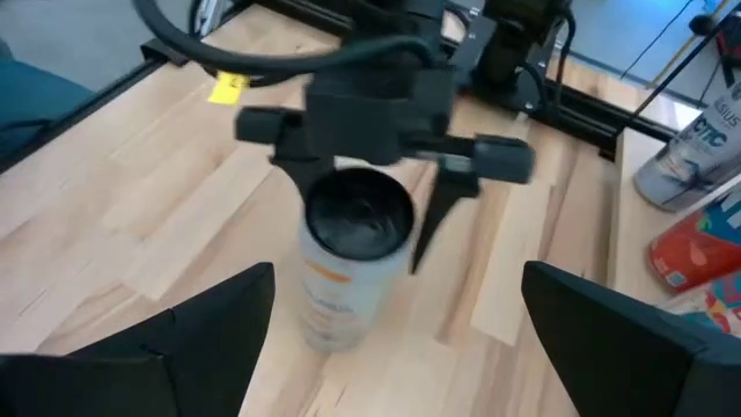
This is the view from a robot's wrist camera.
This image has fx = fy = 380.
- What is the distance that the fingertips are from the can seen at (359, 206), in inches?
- 4.6in.
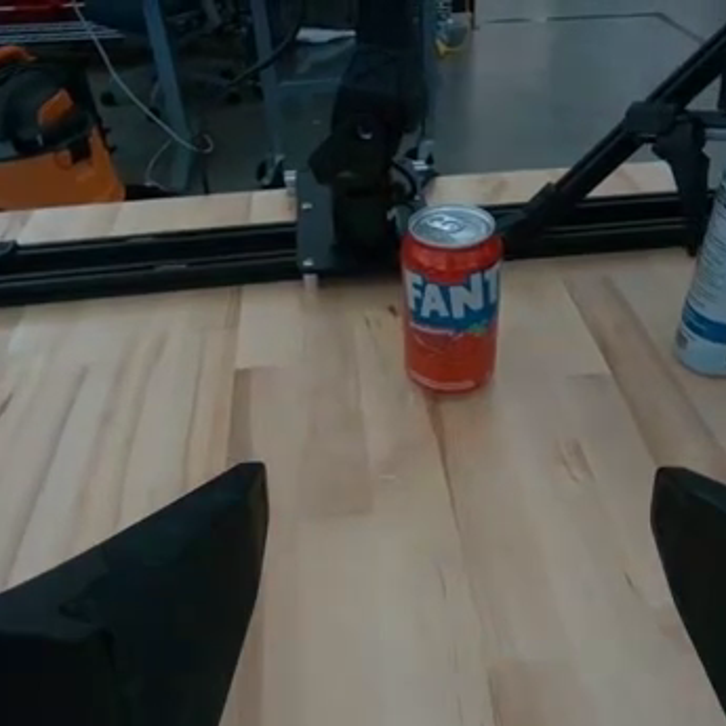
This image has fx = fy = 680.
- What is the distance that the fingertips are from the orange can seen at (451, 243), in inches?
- 12.7in.
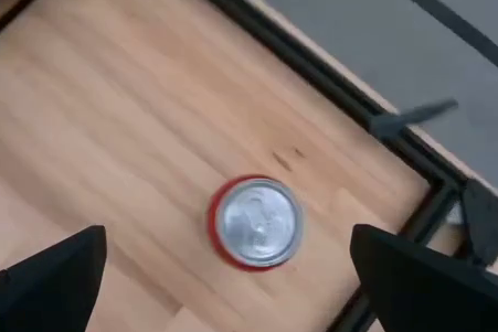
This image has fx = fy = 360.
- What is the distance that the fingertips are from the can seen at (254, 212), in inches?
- 4.7in.
